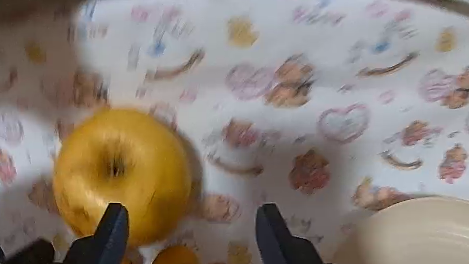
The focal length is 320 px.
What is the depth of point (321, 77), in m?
0.180
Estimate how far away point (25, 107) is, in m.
0.226
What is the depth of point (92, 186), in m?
0.161
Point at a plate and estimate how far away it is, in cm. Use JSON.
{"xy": [437, 240], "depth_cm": 15.4}
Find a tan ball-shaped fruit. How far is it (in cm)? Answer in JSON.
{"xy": [120, 156], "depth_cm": 17.4}
